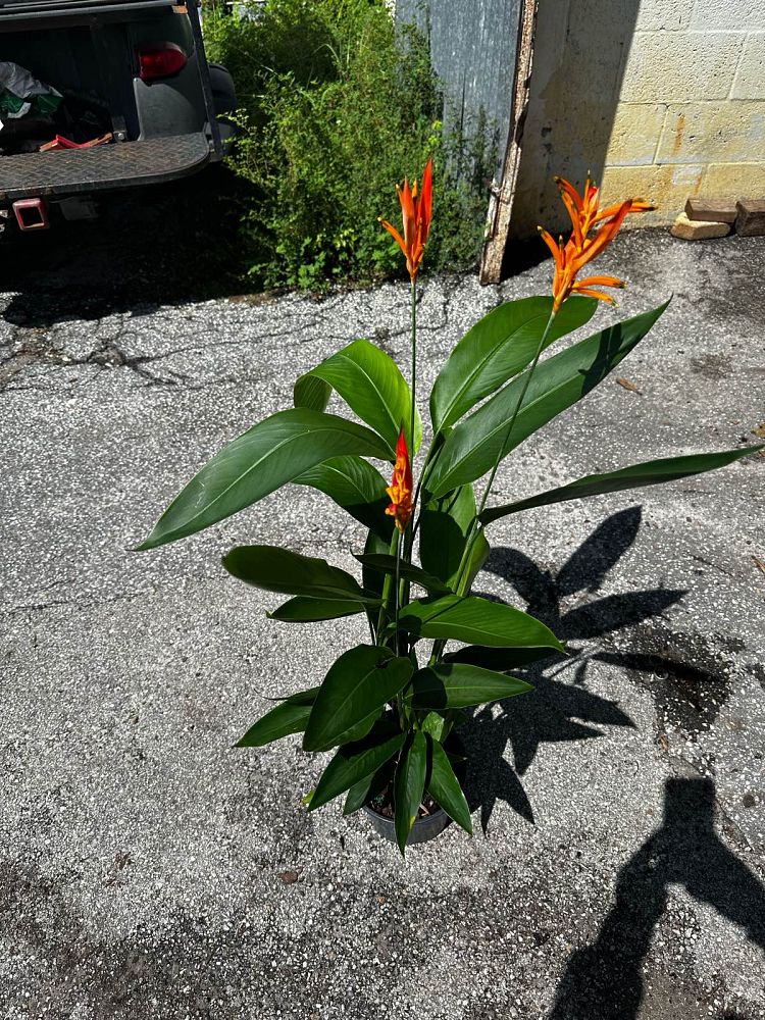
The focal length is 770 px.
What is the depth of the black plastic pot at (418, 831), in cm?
214.6
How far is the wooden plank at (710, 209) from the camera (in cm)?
480.9
